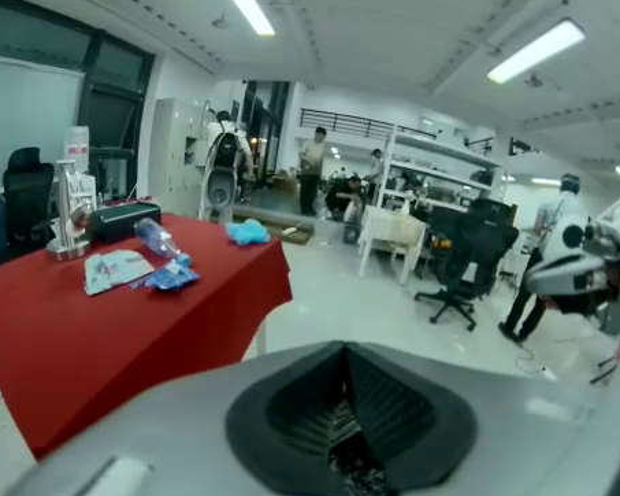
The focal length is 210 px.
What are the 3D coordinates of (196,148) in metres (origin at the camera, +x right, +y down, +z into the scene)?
(-1.773, -1.493, 2.851)

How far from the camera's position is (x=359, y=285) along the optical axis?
2.13 m

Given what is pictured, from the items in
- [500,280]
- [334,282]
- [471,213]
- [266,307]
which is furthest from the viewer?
[500,280]

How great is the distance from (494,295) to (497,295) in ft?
0.26

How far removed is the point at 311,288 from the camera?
196.8 centimetres

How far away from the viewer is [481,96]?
7.238 ft

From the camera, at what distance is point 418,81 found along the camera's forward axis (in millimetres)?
2544

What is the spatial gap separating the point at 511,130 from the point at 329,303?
14.414 feet

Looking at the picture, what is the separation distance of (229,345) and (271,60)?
13.592 ft

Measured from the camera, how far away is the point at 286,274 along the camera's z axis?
84.9 cm

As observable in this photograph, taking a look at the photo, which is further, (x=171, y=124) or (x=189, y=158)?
(x=189, y=158)

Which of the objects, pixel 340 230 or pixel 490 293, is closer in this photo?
pixel 490 293

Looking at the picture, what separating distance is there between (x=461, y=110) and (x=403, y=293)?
333.6 cm

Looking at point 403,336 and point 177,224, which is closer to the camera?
point 177,224

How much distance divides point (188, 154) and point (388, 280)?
10.902 feet

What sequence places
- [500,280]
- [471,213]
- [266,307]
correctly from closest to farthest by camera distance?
[266,307], [471,213], [500,280]

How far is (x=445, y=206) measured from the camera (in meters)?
2.68

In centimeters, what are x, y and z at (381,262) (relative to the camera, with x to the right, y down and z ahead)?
(101.5, 21.0, 283.6)

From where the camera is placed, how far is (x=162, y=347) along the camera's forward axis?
0.909ft

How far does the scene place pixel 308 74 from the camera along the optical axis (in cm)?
285.3

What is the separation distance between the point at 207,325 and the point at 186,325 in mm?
61

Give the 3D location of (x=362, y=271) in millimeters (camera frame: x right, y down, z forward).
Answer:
(578, 271, 2251)

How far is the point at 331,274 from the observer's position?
90.32 inches
